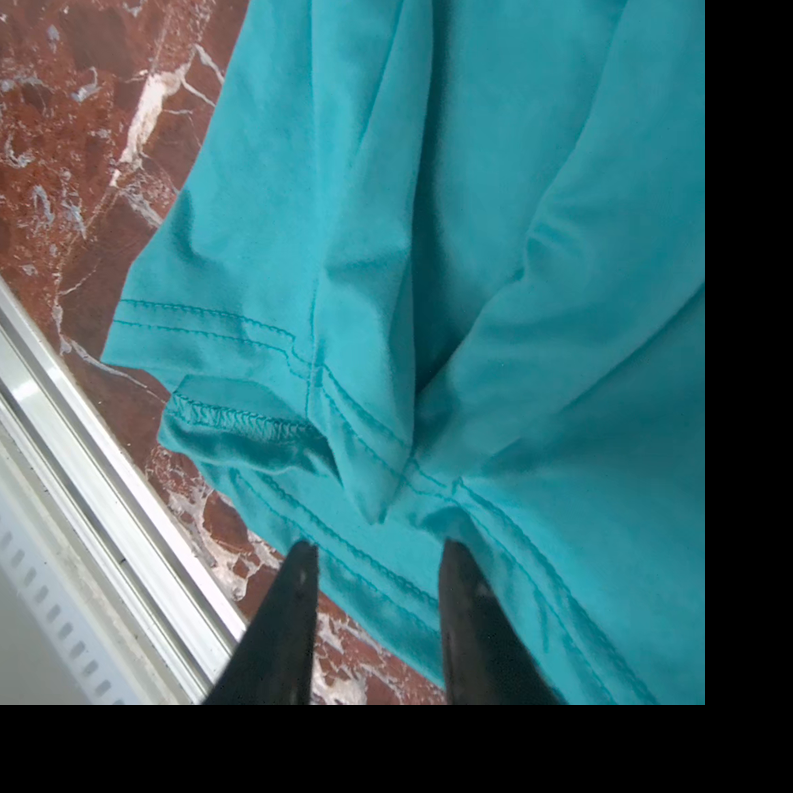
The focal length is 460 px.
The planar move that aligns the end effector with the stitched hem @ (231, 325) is 4.6 cm left and 1.0 cm up.
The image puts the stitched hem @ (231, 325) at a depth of 15.4 cm.
